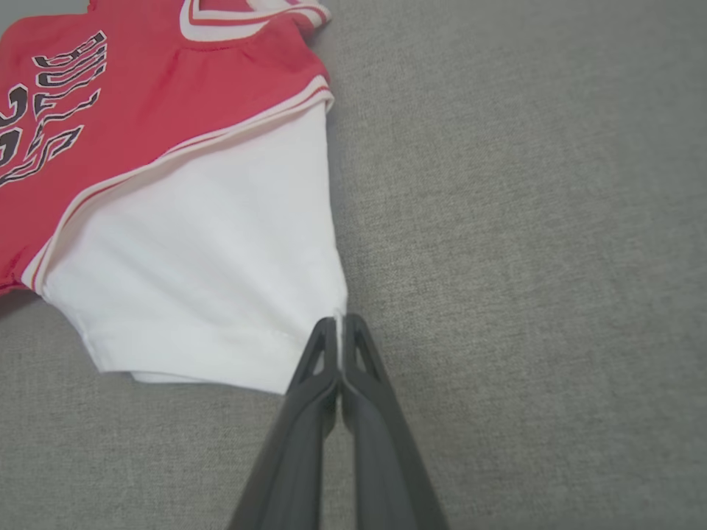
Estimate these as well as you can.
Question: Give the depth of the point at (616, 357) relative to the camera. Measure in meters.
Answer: 0.106

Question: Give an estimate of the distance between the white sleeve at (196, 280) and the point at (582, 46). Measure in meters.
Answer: 0.174

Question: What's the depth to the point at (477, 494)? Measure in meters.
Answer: 0.103

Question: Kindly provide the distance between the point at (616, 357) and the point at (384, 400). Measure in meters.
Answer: 0.077

